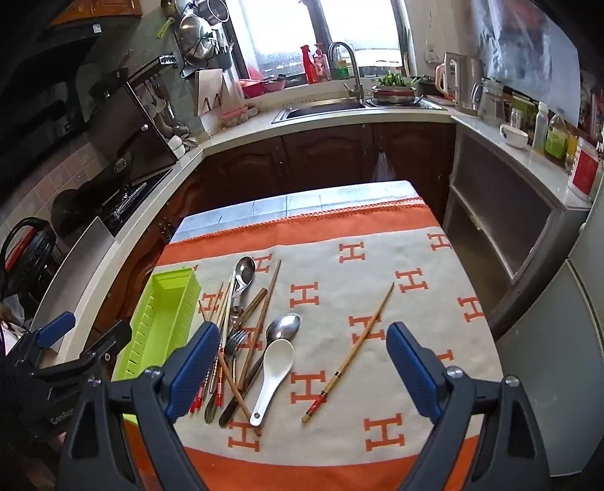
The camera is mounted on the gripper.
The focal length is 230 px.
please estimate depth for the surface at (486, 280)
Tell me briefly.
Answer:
Roughly 64.7 centimeters from the viewpoint.
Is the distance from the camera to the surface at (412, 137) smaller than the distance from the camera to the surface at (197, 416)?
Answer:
no
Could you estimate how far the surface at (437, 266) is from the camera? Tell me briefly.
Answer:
The surface at (437, 266) sits about 34.7 centimeters away.
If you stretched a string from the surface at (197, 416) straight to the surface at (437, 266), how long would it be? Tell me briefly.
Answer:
Around 44.9 centimeters, point to point.
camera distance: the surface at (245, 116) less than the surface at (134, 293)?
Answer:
no
